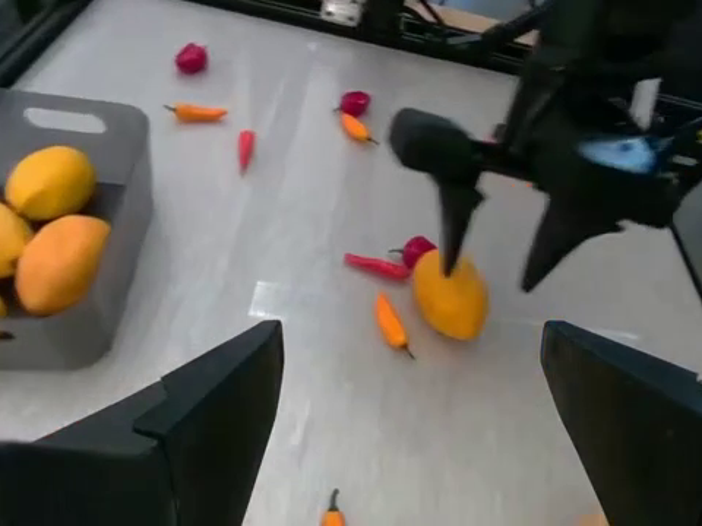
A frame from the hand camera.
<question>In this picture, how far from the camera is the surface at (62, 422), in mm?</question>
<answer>305 mm or so.</answer>
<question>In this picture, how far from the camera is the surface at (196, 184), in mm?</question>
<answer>447 mm or so.</answer>
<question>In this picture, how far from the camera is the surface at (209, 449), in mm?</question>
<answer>71 mm or so.</answer>
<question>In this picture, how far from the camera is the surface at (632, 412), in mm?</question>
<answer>75 mm or so.</answer>
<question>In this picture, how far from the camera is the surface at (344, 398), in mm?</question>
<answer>344 mm or so.</answer>
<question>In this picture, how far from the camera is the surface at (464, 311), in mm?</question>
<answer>354 mm or so.</answer>
